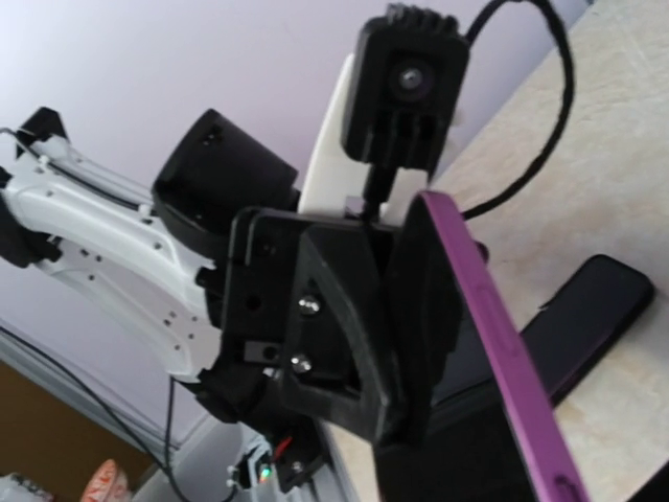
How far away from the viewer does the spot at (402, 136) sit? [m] 0.176
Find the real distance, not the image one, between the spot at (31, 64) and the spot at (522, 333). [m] 0.672
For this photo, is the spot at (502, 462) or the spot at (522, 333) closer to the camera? spot at (502, 462)
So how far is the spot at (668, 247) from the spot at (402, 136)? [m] 0.310
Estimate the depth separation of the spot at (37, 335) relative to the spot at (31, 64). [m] 0.103
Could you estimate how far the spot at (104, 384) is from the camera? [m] 0.785
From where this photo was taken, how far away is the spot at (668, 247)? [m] 0.371
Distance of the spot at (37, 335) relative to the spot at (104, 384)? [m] 0.129
